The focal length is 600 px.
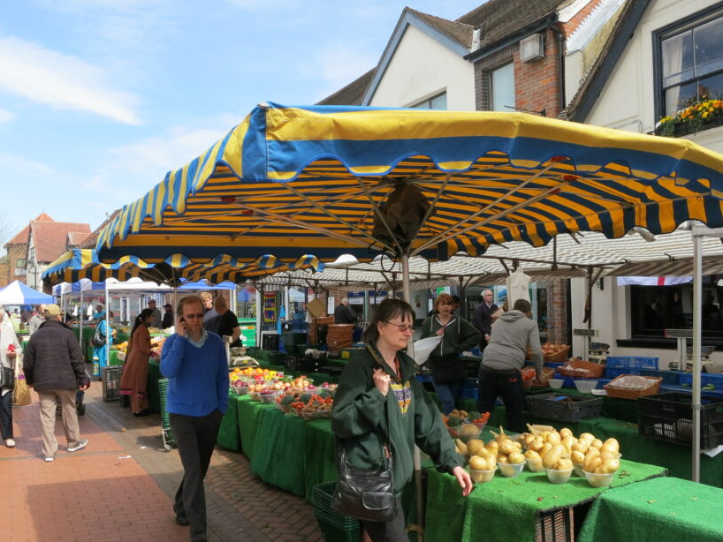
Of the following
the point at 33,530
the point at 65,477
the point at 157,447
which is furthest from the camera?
the point at 157,447

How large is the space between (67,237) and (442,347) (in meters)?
69.1

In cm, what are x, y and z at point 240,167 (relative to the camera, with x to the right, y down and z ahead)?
(-50, -43, 249)

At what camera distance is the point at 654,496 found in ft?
11.1

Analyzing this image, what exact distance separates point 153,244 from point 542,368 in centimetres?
472

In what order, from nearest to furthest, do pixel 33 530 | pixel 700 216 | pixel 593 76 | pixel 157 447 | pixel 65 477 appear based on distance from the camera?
pixel 700 216 → pixel 33 530 → pixel 65 477 → pixel 157 447 → pixel 593 76

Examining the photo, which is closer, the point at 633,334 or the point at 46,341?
the point at 46,341

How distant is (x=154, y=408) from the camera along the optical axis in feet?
35.8

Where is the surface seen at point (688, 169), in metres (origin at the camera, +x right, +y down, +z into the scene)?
(1.71, -0.53, 3.23)

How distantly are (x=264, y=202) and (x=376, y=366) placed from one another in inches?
56.3

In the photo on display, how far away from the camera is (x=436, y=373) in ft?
24.5

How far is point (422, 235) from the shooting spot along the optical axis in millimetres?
5829

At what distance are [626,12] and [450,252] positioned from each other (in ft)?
26.5

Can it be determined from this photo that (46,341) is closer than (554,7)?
Yes

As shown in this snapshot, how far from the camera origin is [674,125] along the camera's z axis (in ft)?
34.8

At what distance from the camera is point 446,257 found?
6669 mm

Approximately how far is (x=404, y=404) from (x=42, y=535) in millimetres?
3671

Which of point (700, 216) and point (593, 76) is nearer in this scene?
point (700, 216)

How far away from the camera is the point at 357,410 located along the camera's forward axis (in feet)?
10.1

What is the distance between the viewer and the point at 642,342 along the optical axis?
12.4 meters

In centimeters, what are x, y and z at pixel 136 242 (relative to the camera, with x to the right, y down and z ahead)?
(-223, -28, 590)

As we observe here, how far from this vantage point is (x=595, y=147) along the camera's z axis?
297 centimetres

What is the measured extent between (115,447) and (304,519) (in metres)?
4.04
